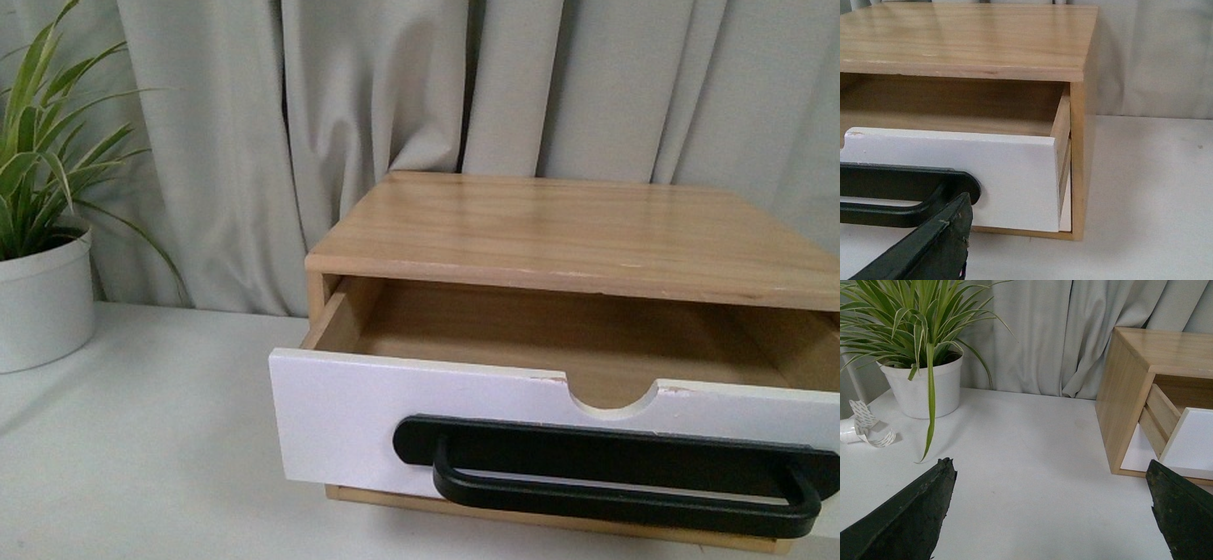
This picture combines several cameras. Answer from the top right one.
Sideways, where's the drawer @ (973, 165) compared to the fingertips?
Left 7.3 centimeters

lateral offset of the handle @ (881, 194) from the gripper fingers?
Left 14.2 centimeters

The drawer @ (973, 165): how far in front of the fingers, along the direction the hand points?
9.9 centimeters

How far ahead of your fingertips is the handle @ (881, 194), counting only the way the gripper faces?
9.9 centimeters

